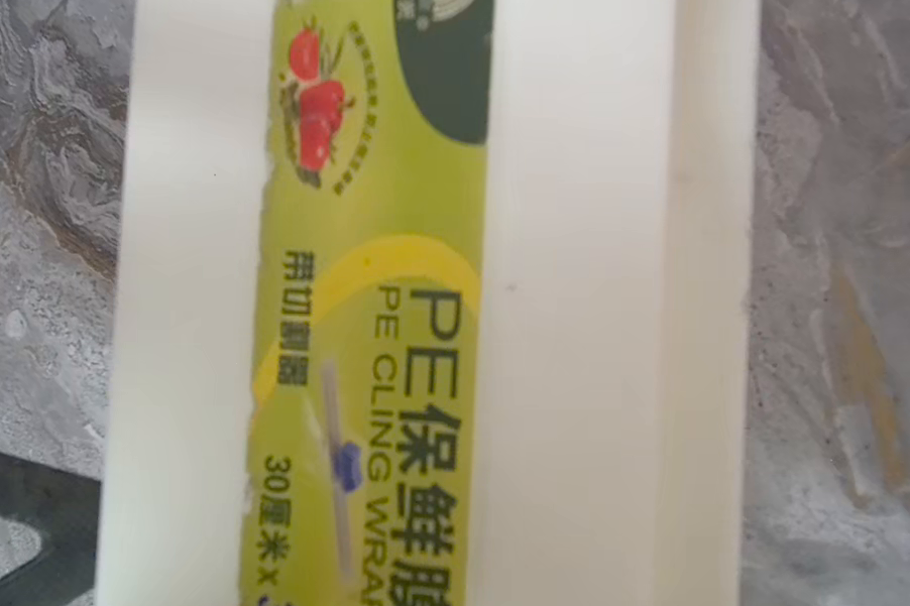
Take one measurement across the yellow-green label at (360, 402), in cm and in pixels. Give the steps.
Real size ≈ 2.8 cm
Edges: (254, 396), (475, 409)
Apparent size = sqrt((475 - 254)^2 + (409 - 396)^2) = 221 px
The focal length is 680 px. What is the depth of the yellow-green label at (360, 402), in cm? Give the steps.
Depth = focal length * real size / apparent size = 680 * 2.8 / 221 = 8.6 cm
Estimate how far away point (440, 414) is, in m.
0.09
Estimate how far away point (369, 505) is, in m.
0.09
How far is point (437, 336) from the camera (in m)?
0.09
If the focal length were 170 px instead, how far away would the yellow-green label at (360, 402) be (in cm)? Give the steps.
Depth = focal length * real size / apparent size = 170 * 2.8 / 221 = 2.2 cm
